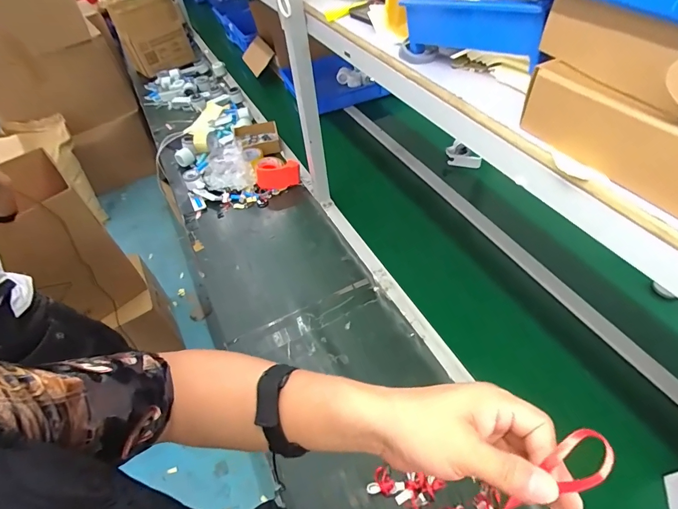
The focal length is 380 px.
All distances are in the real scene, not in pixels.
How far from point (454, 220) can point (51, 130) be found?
2.215 meters

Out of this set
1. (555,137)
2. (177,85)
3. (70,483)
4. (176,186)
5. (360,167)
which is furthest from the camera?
(177,85)

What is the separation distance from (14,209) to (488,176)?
4.730ft

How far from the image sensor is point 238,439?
373 millimetres

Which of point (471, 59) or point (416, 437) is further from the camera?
point (471, 59)

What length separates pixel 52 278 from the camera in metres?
1.345

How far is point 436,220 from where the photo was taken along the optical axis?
1.460 meters

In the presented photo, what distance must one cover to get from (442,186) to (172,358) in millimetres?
1186

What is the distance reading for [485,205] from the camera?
4.386 feet

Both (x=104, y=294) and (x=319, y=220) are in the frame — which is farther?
(x=104, y=294)

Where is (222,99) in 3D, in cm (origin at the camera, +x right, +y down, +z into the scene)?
(-52.2, -69.7, 171.7)

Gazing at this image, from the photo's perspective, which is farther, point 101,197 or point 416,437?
point 101,197

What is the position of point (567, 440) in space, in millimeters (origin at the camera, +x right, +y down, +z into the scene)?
(152, 124, 253)

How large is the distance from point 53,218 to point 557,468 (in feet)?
4.796

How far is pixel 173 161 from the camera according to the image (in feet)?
4.695

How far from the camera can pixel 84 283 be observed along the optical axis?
4.588 feet

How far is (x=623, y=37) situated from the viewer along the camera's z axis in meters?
0.422

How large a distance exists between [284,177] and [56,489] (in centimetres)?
111.3

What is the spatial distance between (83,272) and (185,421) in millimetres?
1280

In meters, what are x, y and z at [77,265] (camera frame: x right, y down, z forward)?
(-0.930, 0.041, 1.357)

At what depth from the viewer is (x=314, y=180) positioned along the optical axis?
47.05 inches

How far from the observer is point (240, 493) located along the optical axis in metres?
0.657

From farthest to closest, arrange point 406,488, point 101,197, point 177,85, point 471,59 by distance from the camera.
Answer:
point 101,197
point 177,85
point 406,488
point 471,59
